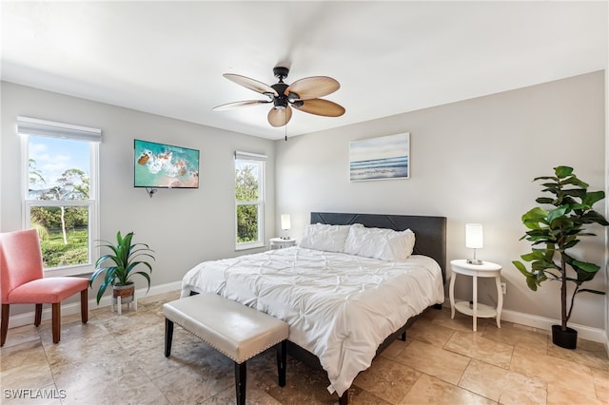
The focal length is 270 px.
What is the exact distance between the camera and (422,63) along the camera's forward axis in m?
2.52

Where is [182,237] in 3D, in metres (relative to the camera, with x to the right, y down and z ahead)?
(-1.95, 0.55, 4.31)

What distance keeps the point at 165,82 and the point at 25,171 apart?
1879 millimetres

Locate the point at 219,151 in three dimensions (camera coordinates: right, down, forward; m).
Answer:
(-1.50, -0.90, 4.76)

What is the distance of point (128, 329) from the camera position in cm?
289

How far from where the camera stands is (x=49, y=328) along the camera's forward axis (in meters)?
2.90

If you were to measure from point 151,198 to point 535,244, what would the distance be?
485 centimetres

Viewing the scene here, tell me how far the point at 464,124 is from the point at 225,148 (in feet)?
12.2

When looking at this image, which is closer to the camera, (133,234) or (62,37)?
(62,37)

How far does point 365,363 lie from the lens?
70.0 inches

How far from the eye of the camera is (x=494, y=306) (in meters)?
3.17

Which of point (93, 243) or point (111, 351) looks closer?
point (111, 351)

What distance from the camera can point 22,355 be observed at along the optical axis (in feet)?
7.85

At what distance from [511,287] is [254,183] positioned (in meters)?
4.34

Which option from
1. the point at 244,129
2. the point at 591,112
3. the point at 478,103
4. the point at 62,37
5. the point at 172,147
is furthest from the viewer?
the point at 244,129

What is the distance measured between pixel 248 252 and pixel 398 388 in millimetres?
3715

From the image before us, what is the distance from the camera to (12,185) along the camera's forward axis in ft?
9.63

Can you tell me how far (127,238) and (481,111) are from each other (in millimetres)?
4638

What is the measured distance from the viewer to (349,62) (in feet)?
8.25

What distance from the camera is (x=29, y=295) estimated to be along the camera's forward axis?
8.34 feet

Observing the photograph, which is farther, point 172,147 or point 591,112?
point 172,147

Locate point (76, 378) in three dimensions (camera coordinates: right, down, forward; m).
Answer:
(-1.76, 1.36, 2.08)

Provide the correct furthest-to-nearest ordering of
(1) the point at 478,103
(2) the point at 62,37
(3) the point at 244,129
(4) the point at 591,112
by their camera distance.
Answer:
(3) the point at 244,129 → (1) the point at 478,103 → (4) the point at 591,112 → (2) the point at 62,37
